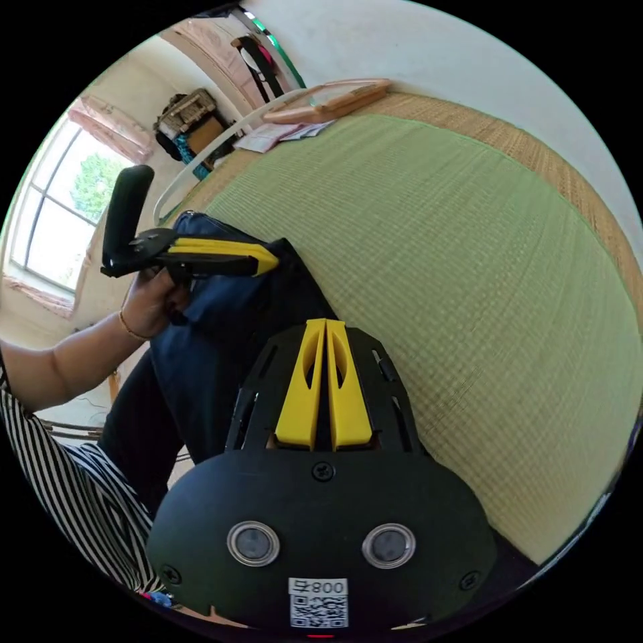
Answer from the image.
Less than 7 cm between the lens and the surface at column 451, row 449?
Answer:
no
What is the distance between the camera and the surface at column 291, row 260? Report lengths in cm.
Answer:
26.2 cm
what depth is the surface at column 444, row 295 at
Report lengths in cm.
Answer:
19.6 cm
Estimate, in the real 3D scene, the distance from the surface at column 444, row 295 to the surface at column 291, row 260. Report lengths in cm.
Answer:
21.1 cm
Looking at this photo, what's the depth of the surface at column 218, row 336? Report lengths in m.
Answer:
0.275 m
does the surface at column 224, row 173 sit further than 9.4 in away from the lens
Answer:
yes
